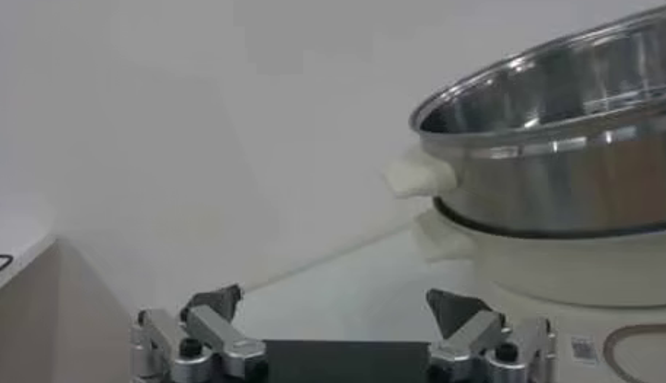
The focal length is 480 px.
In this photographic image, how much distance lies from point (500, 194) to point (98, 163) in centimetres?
57.2

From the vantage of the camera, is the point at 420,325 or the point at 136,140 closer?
the point at 420,325

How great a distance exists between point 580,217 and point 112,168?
0.608 meters

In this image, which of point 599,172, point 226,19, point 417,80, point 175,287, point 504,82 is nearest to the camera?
point 599,172

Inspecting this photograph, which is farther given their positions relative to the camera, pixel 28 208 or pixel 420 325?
pixel 28 208

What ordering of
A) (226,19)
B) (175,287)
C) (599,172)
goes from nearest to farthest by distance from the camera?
(599,172), (226,19), (175,287)

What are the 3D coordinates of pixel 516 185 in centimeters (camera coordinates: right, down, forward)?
(12.0, -0.4, 31.9)

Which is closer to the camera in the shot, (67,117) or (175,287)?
(67,117)

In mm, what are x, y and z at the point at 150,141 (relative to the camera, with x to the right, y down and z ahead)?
(-261, -71, 675)

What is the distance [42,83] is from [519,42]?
26.48 inches

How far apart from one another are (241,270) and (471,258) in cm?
43.5

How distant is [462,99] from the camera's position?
481 mm

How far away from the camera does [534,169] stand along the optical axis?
30.4cm

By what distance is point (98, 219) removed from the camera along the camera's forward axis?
2.300 feet

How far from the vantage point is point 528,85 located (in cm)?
49.3

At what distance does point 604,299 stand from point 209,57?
54.4 cm

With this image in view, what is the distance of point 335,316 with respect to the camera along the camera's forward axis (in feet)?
1.965

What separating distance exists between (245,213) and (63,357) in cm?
38.8

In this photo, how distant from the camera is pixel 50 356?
29.94 inches

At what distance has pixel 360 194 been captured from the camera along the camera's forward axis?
2.374 feet

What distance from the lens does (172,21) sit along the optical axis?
63.3cm

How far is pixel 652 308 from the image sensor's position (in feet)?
1.019

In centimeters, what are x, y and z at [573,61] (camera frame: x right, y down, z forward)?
(24.3, -13.1, 48.7)
